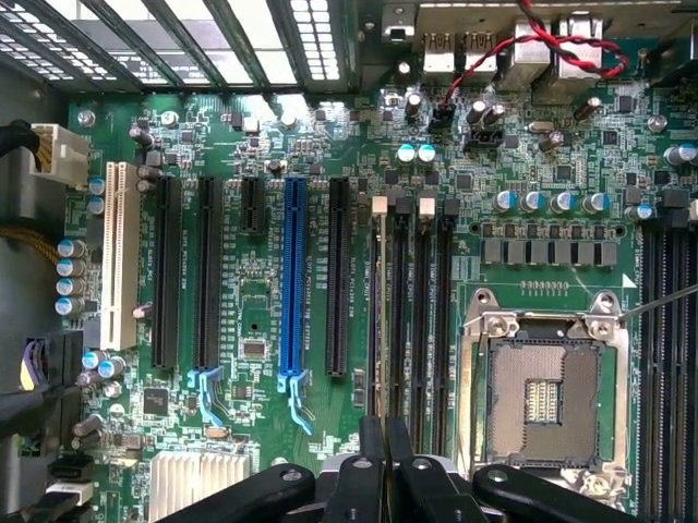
The bare processor socket at x=542, y=386 and the ram at x=378, y=328 sit about 3.1 in from each other.
In camera coordinates, point x=668, y=422 has a depth of 7.6 in.
The distance of point x=546, y=208 from point x=498, y=118 is about 1.9 in.
The depth at the bare processor socket at x=542, y=386 is 7.7 in.
